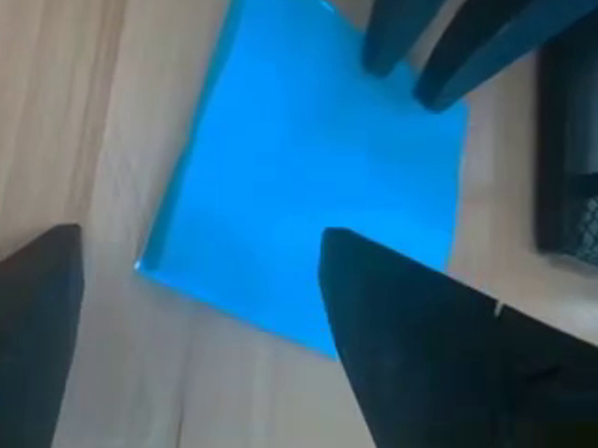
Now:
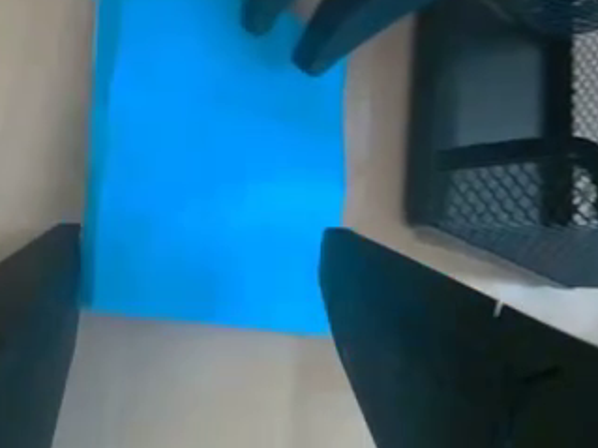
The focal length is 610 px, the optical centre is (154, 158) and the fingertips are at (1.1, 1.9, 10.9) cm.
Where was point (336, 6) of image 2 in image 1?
[455, 47]
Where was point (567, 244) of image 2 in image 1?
out of view
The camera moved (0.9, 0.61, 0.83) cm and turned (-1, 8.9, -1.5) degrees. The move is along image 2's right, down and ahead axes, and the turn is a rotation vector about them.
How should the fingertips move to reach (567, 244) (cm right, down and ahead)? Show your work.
Same point in image 1: out of view, so can't triangulate
Estimated depth: about 16.8 cm
Right of the camera = (x - centre x) * depth / focal length = (567 - 154) * 16.8 / 610 = 11.4 cm
Down from the camera = (y - centre y) * depth / focal length = (244 - 158) * 16.8 / 610 = 2.4 cm
From the fingertips = (right, down, depth) - fingertips = (11.4, 2.4, 16.8) - (1.1, 1.9, 10.9) = (10.3, 0.5, 5.9) cm
Between the fingers? no
